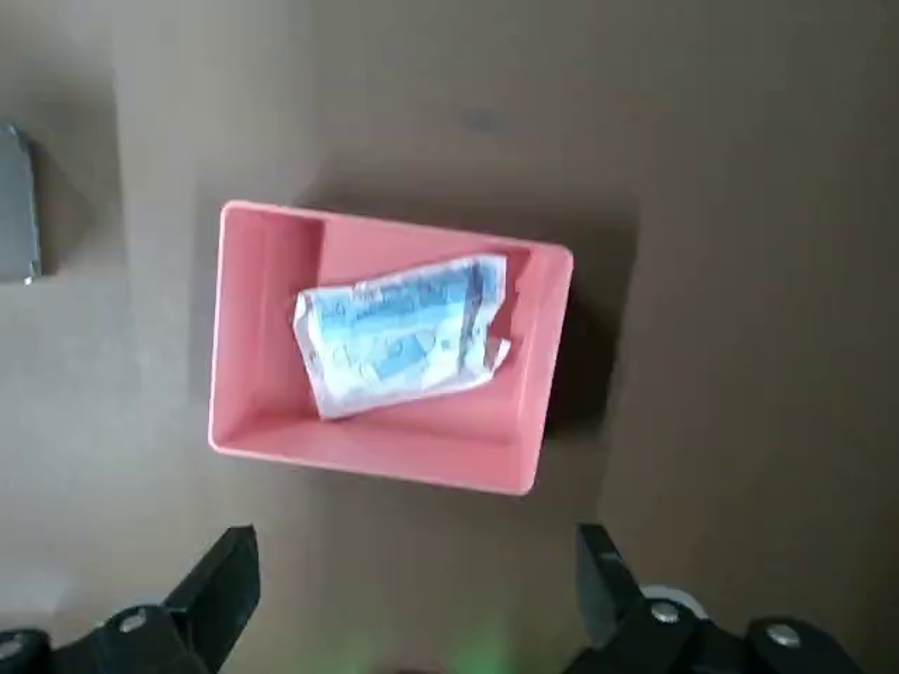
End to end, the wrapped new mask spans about 21.3 cm.
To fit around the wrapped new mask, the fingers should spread 13.8 cm.
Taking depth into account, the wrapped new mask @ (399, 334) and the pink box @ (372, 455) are 12.8 cm apart.
